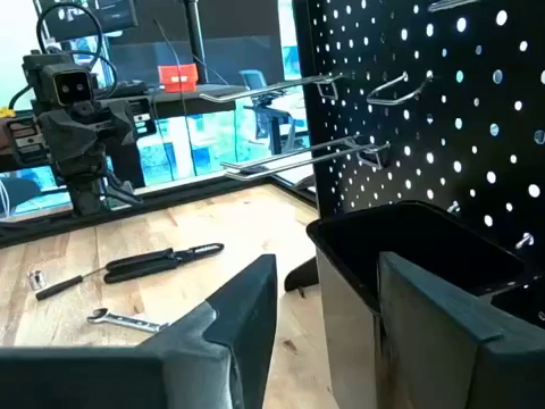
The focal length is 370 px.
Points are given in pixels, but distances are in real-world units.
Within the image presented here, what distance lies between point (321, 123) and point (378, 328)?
274 millimetres

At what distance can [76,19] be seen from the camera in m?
1.157

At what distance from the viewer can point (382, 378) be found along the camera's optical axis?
0.165m

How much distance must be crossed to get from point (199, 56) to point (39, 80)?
1021 millimetres

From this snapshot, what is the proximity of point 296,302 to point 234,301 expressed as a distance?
354 mm

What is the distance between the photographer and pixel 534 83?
151 mm

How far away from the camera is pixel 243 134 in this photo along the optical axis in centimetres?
292.2

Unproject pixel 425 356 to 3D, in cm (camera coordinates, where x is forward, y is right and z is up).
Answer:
(7.4, 3.2, -3.1)

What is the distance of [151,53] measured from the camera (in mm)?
1416

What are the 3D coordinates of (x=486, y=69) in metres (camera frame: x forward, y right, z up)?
(0.174, 0.106, 0.066)

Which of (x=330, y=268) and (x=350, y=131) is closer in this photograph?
(x=330, y=268)

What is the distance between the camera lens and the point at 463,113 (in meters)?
0.195

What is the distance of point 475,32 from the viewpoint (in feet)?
0.576

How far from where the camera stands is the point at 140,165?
1048 mm

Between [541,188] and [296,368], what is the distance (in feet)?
0.818

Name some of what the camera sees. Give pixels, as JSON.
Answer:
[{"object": "small black bin", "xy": [424, 261]}]

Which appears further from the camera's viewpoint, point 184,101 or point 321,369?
point 184,101

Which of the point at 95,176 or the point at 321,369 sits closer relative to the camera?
the point at 321,369
